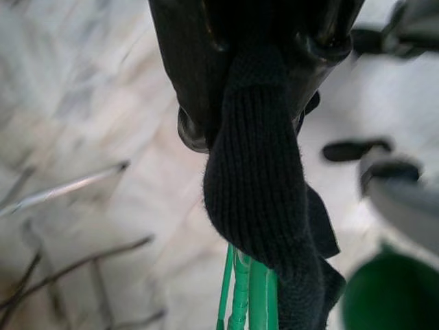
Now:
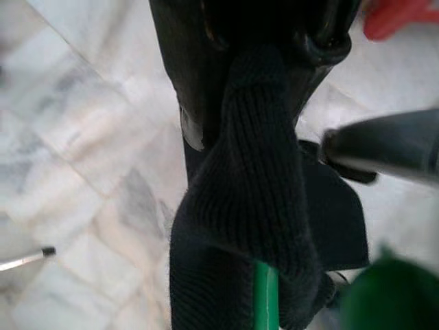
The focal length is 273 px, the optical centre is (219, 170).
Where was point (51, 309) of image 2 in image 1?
[133, 212]
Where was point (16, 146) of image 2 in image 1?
[75, 73]
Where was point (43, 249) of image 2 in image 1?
[120, 163]
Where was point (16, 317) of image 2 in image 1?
[109, 219]
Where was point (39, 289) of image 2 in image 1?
[121, 196]
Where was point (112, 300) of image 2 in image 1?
[182, 202]
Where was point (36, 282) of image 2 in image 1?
[117, 191]
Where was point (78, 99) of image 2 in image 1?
[120, 15]
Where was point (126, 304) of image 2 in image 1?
[194, 204]
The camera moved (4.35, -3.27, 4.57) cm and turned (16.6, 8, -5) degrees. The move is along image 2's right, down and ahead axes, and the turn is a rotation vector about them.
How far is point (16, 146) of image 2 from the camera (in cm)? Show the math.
Same point in image 1: (75, 73)
Lens distortion: small
Without the rotation = (75, 73) rotated by (-16.6, -8, 5) degrees = (40, 138)
Disparity in x = 40 - 16 = 24 px
Pixels from centre = 40 - 219 = -179 px
Depth = (focal length · move right - pixels from centre · move ahead) / disparity = (273 · 4.35 - (-179) · 4.57) / 24 = (1187.55 - (-818.03)) / 24 = 2005.58 / 24 = 83.6 cm
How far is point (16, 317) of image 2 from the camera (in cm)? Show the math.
Same point in image 1: (109, 219)
Lens distortion: small
Without the rotation = (109, 219) rotated by (-16.6, -8, 5) degrees = (39, 301)
Disparity in x = 39 - 16 = 23 px
Pixels from centre = 39 - 219 = -180 px
Depth = (focal length · move right - pixels from centre · move ahead) / disparity = (273 · 4.35 - (-180) · 4.57) / 23 = (1187.55 - (-822.6)) / 23 = 2010.15 / 23 = 87.4 cm
